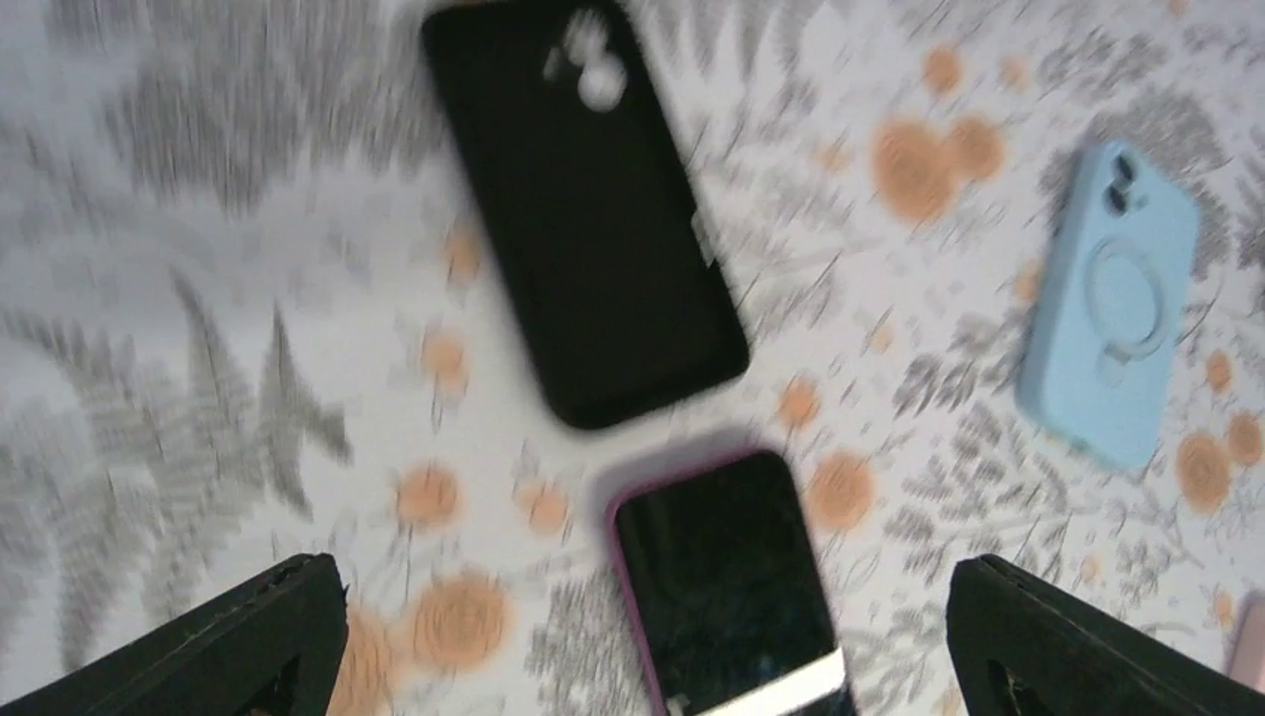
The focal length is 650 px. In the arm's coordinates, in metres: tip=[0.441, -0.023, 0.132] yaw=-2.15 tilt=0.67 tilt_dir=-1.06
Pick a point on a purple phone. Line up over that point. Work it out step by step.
Purple phone: at (709, 533)
Where the gripper would land: (519, 517)
Error right in the picture ≈ 0.063 m
Error up in the picture ≈ -0.007 m
Picture right, in the arm's axes = (cos(yaw), sin(yaw)) = (cos(-2.15), sin(-2.15)) = (-0.547, -0.837)
Picture up, in the arm's axes = (-sin(yaw), cos(yaw)) = (0.837, -0.547)
Move = error right × picture right + error up × picture up = 0.063 × (-0.547, -0.837) + (-0.007) × (0.837, -0.547) = (-0.040, -0.049) m
Goal = tip + move = (0.441, -0.023) + (-0.040, -0.049) = (0.401, -0.072) m
Distance to move = √((-0.040)² + (-0.049)²) = 0.063 m
Lined up already (within 0.02 m)? 0.063 ≥ 0.02, so no
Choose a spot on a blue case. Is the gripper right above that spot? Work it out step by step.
Blue case: at (1095, 369)
Where the gripper would land: (519, 517)
Error right in the picture ≈ 0.255 m
Error up in the picture ≈ 0.054 m
Picture right, in the arm's axes = (cos(yaw), sin(yaw)) = (cos(-2.15), sin(-2.15)) = (-0.547, -0.837)
Picture up, in the arm's axes = (-sin(yaw), cos(yaw)) = (0.837, -0.547)
Move = error right × picture right + error up × picture up = 0.255 × (-0.547, -0.837) + 0.054 × (0.837, -0.547) = (-0.094, -0.243) m
Goal = tip + move = (0.441, -0.023) + (-0.094, -0.243) = (0.347, -0.266) m
Distance to move = √((-0.094)² + (-0.243)²) = 0.261 m
Lined up (within 0.02 m)? 0.261 ≥ 0.02, so no
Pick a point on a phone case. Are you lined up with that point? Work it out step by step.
Phone case: at (569, 152)
Where the gripper would land: (519, 517)
Error right in the picture ≈ 0.013 m
Error up in the picture ≈ 0.122 m
Picture right, in the arm's axes = (cos(yaw), sin(yaw)) = (cos(-2.15), sin(-2.15)) = (-0.547, -0.837)
Picture up, in the arm's axes = (-sin(yaw), cos(yaw)) = (0.837, -0.547)
Move = error right × picture right + error up × picture up = 0.013 × (-0.547, -0.837) + 0.122 × (0.837, -0.547) = (0.095, -0.078) m
Goal = tip + move = (0.441, -0.023) + (0.095, -0.078) = (0.536, -0.101) m
Distance to move = √(0.095² + (-0.078)²) = 0.123 m
Lined up (within 0.02 m)? 0.123 ≥ 0.02, so no
